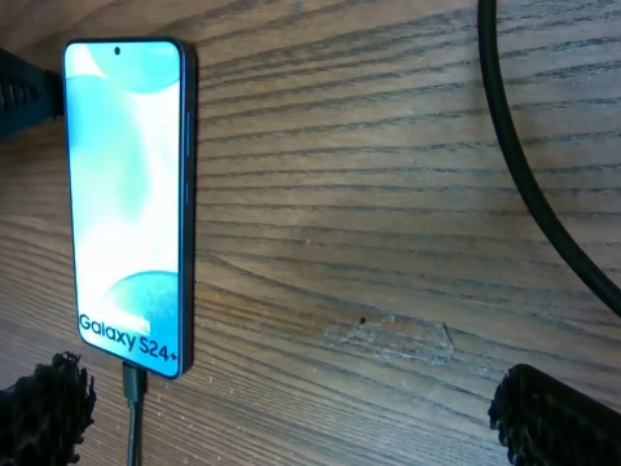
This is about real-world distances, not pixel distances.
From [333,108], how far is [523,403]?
0.111m

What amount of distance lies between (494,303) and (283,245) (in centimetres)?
8.2

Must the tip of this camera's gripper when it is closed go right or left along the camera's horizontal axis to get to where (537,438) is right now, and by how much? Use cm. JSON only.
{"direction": "right", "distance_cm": 4.8}

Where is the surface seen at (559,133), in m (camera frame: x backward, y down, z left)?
(-0.128, -0.030, -0.076)

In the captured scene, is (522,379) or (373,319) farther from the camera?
(373,319)

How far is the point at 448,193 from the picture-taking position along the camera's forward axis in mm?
145

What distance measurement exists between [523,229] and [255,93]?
0.361ft

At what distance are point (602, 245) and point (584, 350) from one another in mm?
35

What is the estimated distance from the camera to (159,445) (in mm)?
232

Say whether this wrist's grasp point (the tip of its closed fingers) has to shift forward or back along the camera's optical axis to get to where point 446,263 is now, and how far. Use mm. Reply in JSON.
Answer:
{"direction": "forward", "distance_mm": 55}

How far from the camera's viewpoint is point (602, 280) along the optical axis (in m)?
0.129

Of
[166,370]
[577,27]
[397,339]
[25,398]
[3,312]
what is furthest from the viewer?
[3,312]

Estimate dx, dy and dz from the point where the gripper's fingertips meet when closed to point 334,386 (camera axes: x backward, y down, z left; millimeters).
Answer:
(-84, 31, -12)

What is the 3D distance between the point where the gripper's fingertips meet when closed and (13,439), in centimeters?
5.4

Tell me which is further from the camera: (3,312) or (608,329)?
(3,312)

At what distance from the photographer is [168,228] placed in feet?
0.623

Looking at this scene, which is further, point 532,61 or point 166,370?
point 166,370

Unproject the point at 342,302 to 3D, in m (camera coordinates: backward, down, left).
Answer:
(-0.169, 0.028, -0.013)

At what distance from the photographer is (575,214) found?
0.131 m

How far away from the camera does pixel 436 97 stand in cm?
14.0

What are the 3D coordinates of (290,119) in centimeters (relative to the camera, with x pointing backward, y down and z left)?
(-16.3, -4.4, 0.8)

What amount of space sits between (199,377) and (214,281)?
0.053 m

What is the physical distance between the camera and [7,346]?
27.7cm

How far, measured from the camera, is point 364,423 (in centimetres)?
17.6

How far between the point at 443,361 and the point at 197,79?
5.92 inches

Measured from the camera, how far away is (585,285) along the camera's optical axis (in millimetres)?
134

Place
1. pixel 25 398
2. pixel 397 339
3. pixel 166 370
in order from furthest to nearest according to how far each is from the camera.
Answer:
1. pixel 166 370
2. pixel 397 339
3. pixel 25 398
